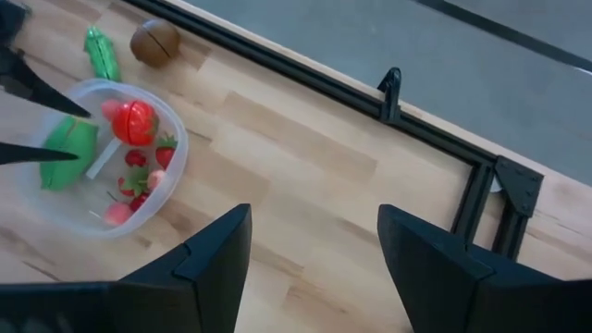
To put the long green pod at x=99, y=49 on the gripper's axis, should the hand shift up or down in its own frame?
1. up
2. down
1.
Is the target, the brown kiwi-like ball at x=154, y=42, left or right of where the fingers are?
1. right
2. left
2.
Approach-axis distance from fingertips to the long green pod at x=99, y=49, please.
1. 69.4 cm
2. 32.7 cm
2.
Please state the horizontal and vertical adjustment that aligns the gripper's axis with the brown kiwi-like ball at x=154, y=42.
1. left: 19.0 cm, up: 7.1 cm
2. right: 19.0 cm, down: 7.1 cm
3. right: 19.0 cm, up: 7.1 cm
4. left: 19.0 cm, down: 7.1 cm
1.
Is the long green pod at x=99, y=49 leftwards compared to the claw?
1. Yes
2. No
1.
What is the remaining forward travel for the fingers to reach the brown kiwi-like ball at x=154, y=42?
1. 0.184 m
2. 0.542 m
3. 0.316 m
3.
